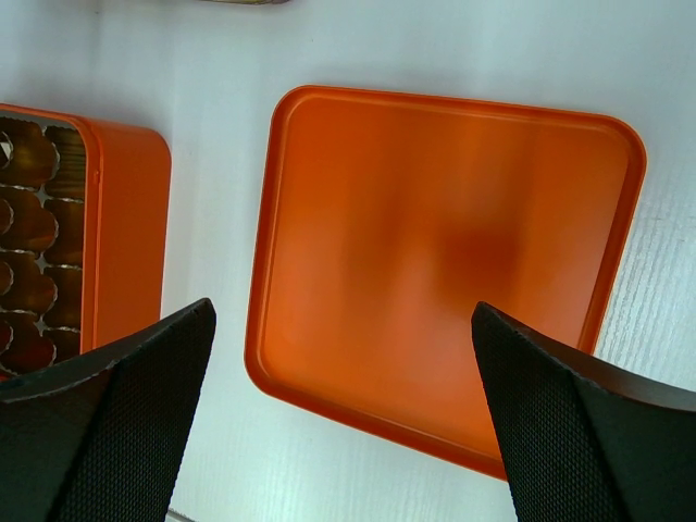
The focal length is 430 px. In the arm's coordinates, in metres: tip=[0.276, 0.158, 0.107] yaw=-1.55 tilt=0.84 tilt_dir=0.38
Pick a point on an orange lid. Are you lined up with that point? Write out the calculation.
Orange lid: pixel (411, 209)
Where the gripper would land if lowered vertically: (406, 277)
Offset right in the image ~ 0.003 m
Offset up in the image ~ 0.037 m
Image right, in the arm's axes = (cos(yaw), sin(yaw)) = (cos(-1.55), sin(-1.55)) = (0.021, -1.000)
Image up, in the arm's axes = (-sin(yaw), cos(yaw)) = (1.000, 0.021)
Move = offset right * image right + offset up * image up = 0.003 * (0.021, -1.000) + 0.037 * (1.000, 0.021) = (0.037, -0.002) m
Target = tip + move = (0.276, 0.158) + (0.037, -0.002) = (0.313, 0.156) m
Distance to move = sqrt(0.037**2 + (-0.002)**2) = 0.037 m
Lined up (within 0.02 m)? 0.037 >= 0.02, so no
